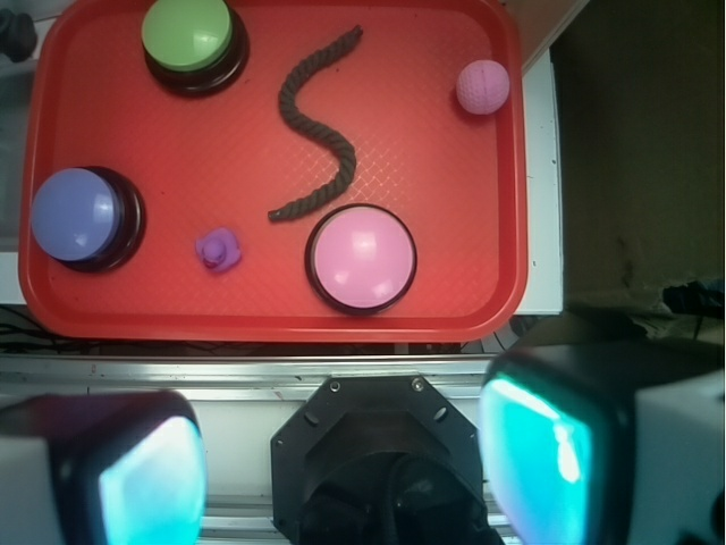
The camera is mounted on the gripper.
Question: Does this frame include the pale green dome button? (Y/N)
Answer: Y.

Question: Find the red tray and give the pixel.
Answer: x=101, y=308

Question: Estimate the distance between the camera and the pink dimpled ball. Answer in a sentence.
Answer: In this image, the depth of the pink dimpled ball is roughly 274 mm.

Question: Along the viewing direction, how far away is the spot at x=345, y=318? Answer in a sentence.
Answer: The z-distance from the camera to the spot at x=345, y=318 is 294 mm.

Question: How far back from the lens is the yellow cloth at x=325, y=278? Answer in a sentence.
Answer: I don't see any yellow cloth in this image.

